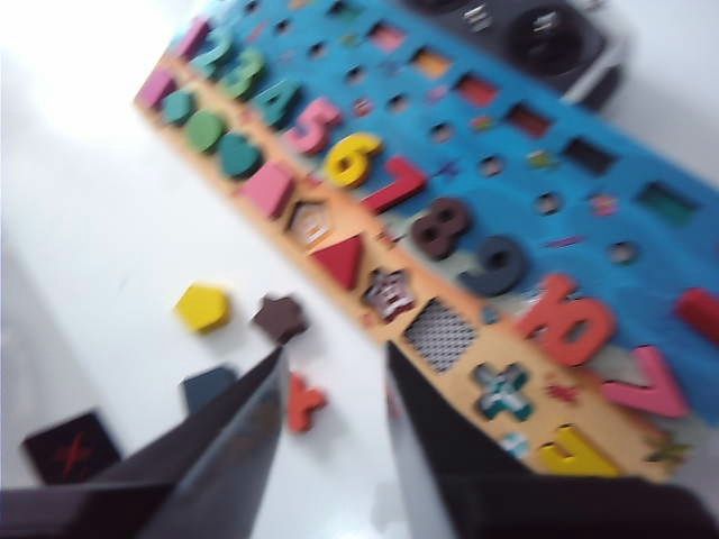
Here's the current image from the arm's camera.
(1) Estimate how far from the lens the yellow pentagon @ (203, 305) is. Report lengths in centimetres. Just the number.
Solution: 33
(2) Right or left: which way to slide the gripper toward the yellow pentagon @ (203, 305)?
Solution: left
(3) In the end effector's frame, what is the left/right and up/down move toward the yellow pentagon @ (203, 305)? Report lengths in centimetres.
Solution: 10 left, 8 down
